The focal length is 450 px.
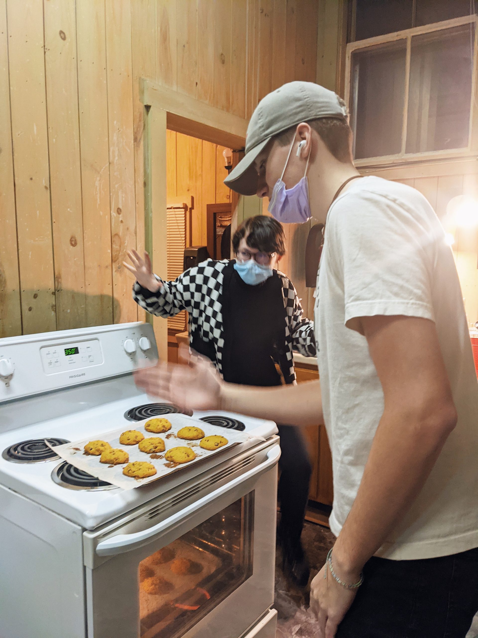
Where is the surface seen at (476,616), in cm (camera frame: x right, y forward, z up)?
(33, 63, -41)

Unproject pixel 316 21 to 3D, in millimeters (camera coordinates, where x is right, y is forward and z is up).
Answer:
(489, 2873, 1880)

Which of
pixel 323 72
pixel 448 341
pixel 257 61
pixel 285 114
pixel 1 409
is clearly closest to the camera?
pixel 448 341

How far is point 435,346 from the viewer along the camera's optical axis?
526 millimetres

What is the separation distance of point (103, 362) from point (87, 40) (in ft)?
3.66

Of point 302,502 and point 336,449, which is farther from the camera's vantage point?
point 302,502

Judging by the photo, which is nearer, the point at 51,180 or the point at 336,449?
the point at 336,449

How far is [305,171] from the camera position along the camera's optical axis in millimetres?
762

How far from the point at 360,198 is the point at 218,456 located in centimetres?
77

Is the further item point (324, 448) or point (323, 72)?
point (323, 72)

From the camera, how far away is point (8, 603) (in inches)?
42.1

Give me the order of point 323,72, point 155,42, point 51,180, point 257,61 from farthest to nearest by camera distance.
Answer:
point 323,72 > point 257,61 > point 155,42 > point 51,180

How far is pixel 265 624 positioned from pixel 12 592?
30.4 inches

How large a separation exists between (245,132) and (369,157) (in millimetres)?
952

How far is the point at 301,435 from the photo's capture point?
6.92 feet

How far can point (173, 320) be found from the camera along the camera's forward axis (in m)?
3.70

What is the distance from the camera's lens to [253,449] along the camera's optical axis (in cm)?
125

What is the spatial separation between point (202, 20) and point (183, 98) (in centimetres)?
40

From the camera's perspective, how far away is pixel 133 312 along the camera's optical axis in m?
1.84

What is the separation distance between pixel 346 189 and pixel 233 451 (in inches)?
29.6

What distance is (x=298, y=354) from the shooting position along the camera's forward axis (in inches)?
100

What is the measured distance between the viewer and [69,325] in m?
1.61

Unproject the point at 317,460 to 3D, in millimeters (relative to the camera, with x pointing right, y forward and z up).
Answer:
(432, 2500, -776)
